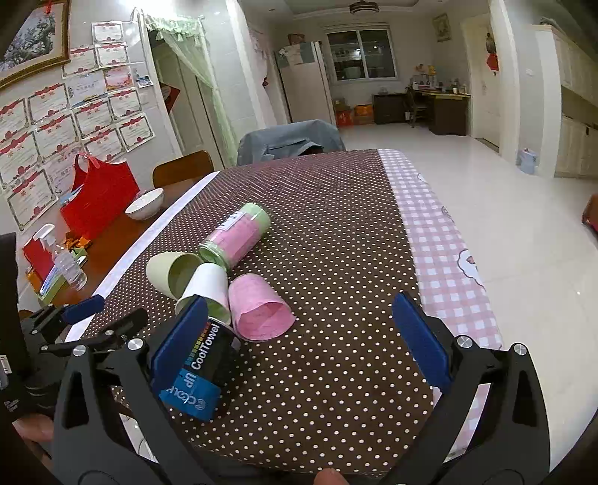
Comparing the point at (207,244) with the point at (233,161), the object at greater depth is the point at (233,161).
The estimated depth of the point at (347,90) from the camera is 160.7 in.
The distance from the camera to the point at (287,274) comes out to 13.3 in.
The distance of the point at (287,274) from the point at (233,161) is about 91.9 in.
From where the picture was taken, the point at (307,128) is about 37.9 in away.
